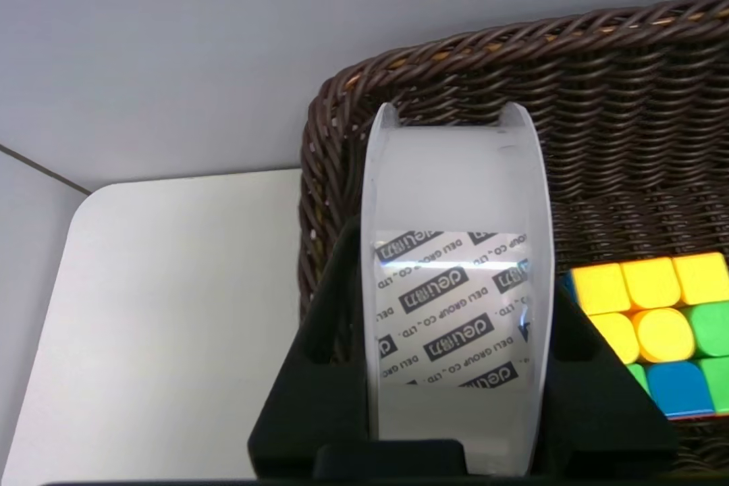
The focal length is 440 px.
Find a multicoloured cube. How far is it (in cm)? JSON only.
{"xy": [659, 304], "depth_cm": 15.4}
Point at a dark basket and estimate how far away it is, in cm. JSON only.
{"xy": [671, 92], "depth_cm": 17.9}
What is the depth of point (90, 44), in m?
0.192
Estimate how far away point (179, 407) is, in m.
0.250
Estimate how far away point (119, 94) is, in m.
0.223
